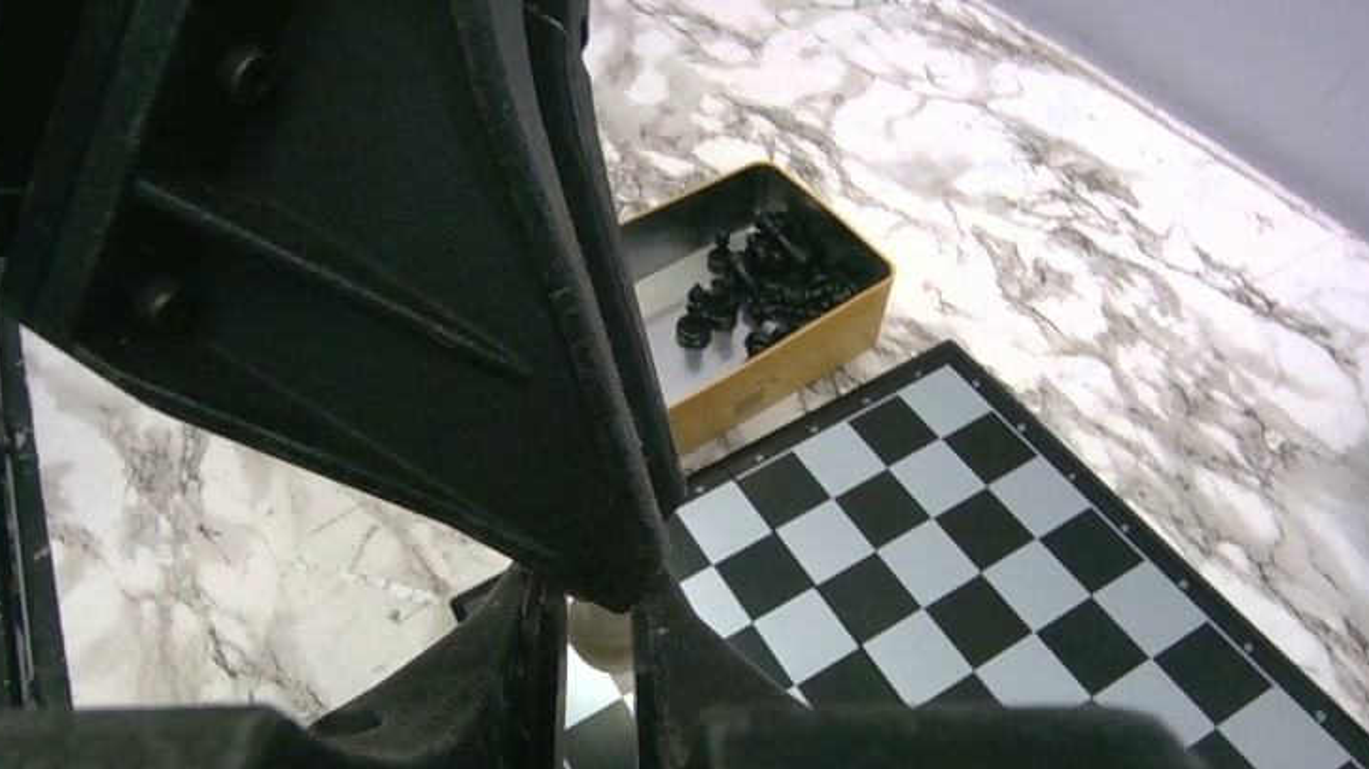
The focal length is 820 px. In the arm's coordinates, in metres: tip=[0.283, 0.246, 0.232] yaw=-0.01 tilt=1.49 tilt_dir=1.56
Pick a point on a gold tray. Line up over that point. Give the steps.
Gold tray: at (776, 369)
Going straight down, the gripper lands at: (599, 562)
Gap right in the image ~ 0.069 m
Gap up in the image ~ 0.195 m
Image right, in the arm's axes = (cos(yaw), sin(yaw)) = (cos(-0.01), sin(-0.01)) = (1.000, -0.010)
Image up, in the arm's axes = (-sin(yaw), cos(yaw)) = (0.010, 1.000)
Move = gap right * image right + gap up * image up = 0.069 * (1.000, -0.010) + 0.195 * (0.010, 1.000) = (0.071, 0.194) m
Target = tip + move = (0.283, 0.246) + (0.071, 0.194) = (0.354, 0.440) m
Distance to move = sqrt(0.071**2 + 0.194**2) = 0.207 m
Lined up before the move (within 0.02 m)? 0.207 >= 0.02, so no
